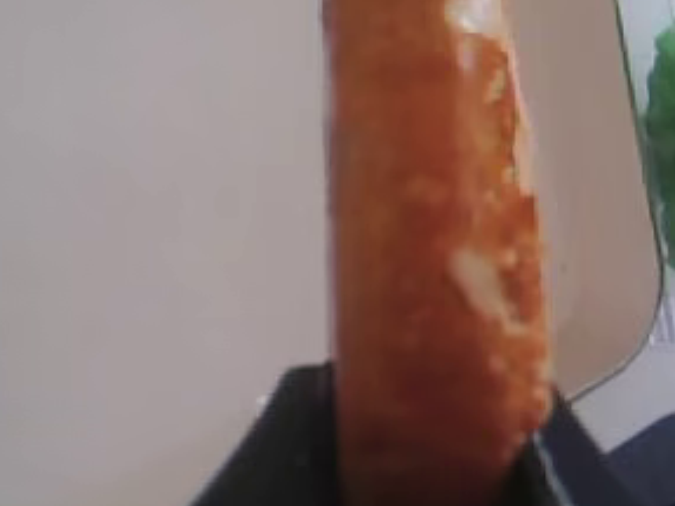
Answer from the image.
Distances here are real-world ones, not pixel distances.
Point (x=177, y=212) and point (x=215, y=78) are three centimetres apart.
The camera is separated from point (x=177, y=212) by twenty-seven centimetres.
The distance between the lens and point (x=135, y=302) is twenty-seven centimetres.
